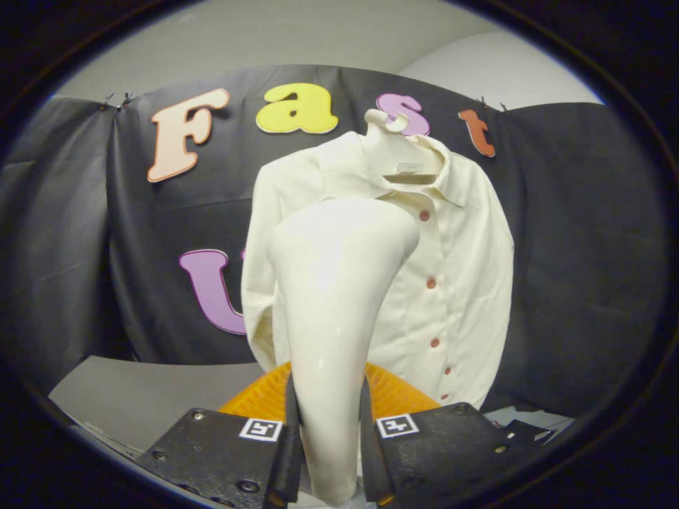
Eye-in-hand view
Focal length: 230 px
What's the depth to the point at (294, 199) in centimeters?
=> 25.7
Is the cream button-up shirt seen at (459, 268) less than 68 centimeters away from where the picture was taken? Reply YES or NO.
=> YES
Depth estimate for the point at (356, 157), please. (in centimeters)
=> 26.1
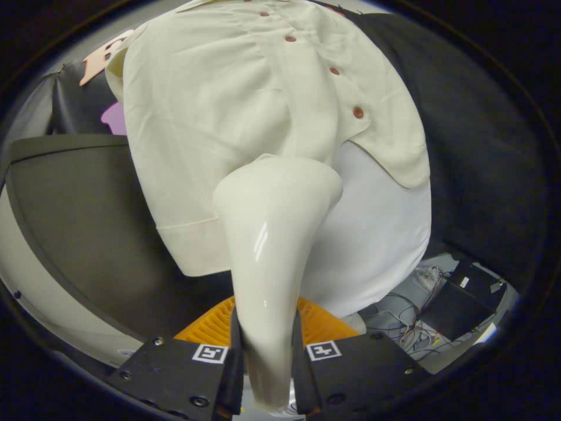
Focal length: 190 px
What's the depth to the point at (300, 138) in centimeters?
=> 17.4
Is the point at (176, 88) less than 26 centimeters away from where the picture was taken? Reply YES or NO.
=> YES
Depth estimate for the cream button-up shirt seen at (217, 111), please. (in centimeters)
=> 15.1
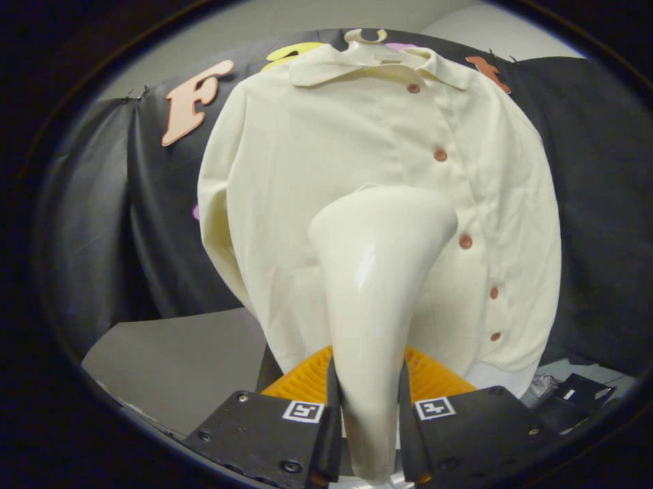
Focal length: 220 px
What's the depth to the point at (473, 121) in centimeters?
=> 17.8
Is the point at (324, 197) less than 10 centimeters away from where the picture was taken? Reply YES or NO.
=> NO
Depth estimate for the point at (436, 312), please. (in centimeters)
=> 18.0
